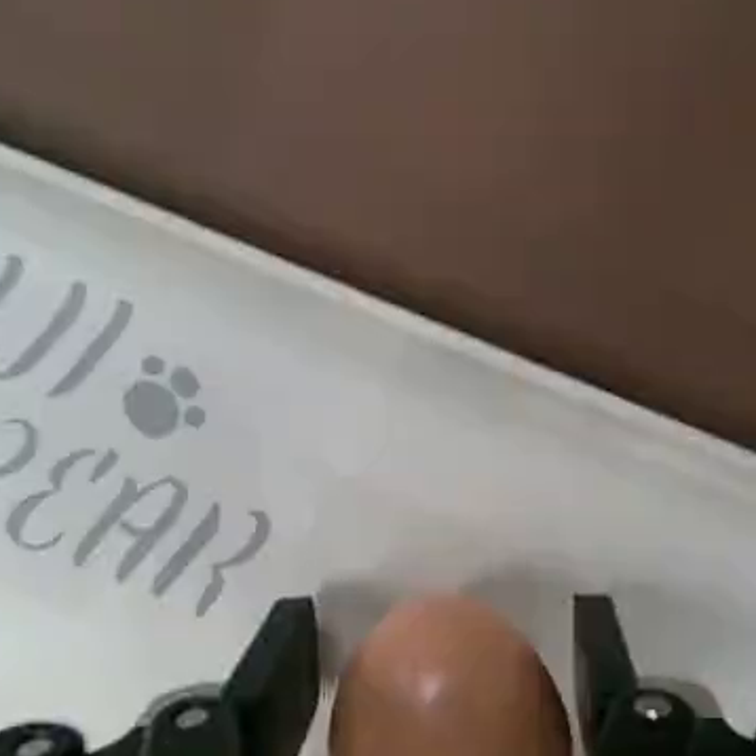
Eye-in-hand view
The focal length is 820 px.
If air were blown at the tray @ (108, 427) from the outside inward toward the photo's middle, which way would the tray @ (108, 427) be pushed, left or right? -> right
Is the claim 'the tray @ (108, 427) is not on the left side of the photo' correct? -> no
